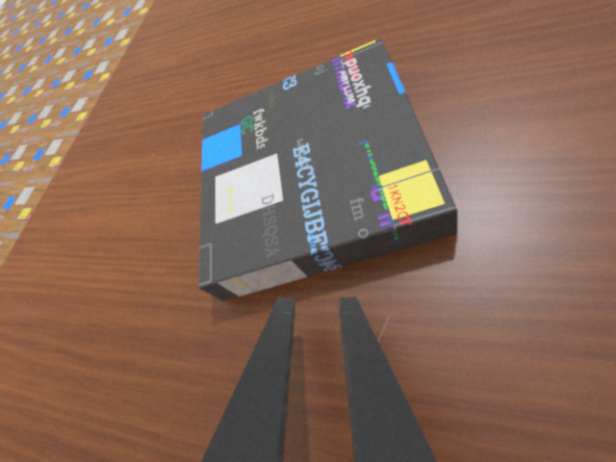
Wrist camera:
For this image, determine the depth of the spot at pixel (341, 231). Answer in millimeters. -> 161 mm
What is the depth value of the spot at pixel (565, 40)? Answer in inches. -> 7.6 in
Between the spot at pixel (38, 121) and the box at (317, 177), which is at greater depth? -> The spot at pixel (38, 121)
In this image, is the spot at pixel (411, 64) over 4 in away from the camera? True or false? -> True
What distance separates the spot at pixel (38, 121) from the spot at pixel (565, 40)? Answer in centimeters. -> 269.3 cm
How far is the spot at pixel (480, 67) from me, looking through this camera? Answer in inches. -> 8.1 in
